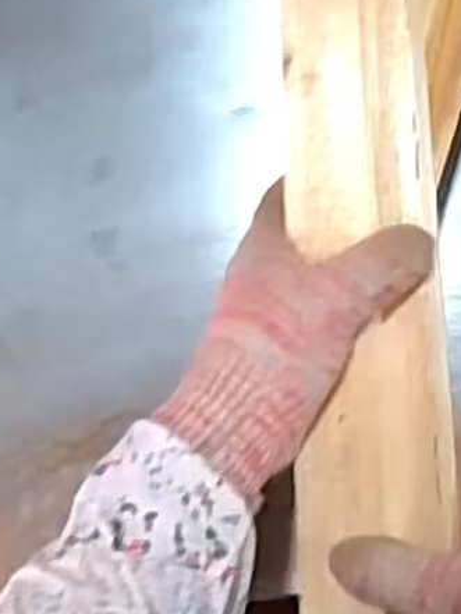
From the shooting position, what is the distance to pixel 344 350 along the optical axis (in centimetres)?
42.9

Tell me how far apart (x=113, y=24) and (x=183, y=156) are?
9.0 cm

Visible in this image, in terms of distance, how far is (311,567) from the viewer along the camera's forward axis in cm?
45.1

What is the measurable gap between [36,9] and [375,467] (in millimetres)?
342

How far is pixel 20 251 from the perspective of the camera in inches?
23.45

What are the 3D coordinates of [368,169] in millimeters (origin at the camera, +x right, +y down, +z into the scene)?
(62, -62, 450)

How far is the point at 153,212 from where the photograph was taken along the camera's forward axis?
594 mm

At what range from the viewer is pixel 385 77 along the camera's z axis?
0.449 metres

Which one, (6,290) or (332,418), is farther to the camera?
(6,290)

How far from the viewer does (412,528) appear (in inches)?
17.24

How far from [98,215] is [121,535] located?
0.238m

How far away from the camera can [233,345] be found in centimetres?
42.5

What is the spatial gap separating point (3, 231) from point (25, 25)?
12.4 centimetres

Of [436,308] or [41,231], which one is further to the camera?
[41,231]

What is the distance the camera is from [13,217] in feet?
1.956

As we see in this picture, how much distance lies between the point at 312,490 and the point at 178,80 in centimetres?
26.3

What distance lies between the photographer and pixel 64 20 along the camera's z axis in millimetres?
600

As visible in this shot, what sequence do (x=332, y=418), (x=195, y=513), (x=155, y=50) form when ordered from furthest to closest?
(x=155, y=50) > (x=332, y=418) > (x=195, y=513)

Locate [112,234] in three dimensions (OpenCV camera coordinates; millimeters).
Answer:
(-68, -43, 594)

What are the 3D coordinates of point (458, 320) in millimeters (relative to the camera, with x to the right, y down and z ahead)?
(129, 8, 567)

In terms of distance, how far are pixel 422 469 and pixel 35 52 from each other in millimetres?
338

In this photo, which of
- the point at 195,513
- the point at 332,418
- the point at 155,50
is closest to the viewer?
the point at 195,513

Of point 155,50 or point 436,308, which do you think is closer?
point 436,308
